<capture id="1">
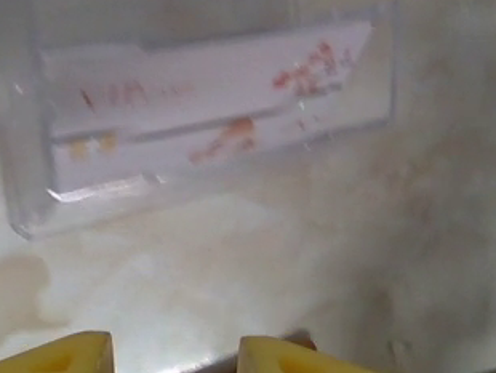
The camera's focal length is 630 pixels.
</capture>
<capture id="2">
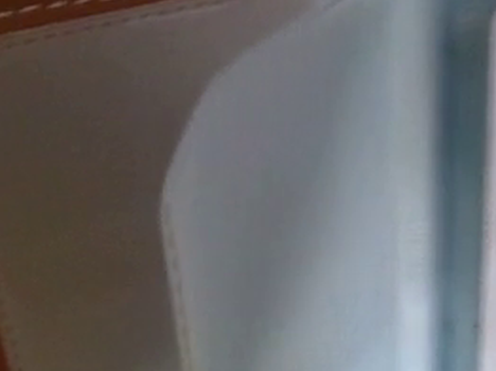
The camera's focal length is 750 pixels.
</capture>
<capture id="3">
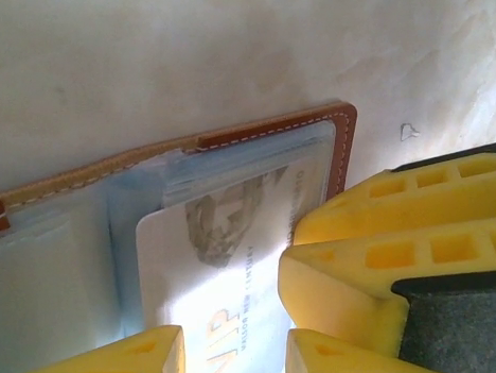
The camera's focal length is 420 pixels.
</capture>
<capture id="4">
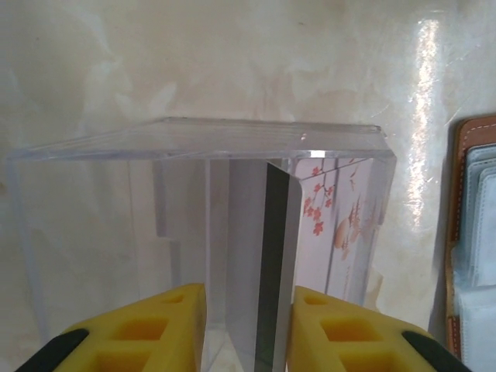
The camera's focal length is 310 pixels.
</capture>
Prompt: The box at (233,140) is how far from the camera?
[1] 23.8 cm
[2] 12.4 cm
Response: [2]

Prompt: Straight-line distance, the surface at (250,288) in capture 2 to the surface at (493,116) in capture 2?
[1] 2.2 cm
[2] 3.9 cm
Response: [2]

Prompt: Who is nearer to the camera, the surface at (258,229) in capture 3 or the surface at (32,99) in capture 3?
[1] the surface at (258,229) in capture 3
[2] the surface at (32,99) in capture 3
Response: [2]

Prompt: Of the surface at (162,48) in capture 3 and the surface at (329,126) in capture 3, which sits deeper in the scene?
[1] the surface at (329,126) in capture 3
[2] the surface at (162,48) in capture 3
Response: [1]

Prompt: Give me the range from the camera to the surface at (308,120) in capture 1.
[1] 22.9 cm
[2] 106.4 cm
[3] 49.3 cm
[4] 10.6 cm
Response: [1]

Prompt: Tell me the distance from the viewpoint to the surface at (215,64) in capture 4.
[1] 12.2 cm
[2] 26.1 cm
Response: [1]

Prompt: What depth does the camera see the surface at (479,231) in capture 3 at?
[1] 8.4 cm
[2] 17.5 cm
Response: [1]

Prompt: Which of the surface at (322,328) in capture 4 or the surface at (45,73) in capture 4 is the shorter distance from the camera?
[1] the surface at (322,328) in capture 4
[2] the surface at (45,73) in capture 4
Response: [1]

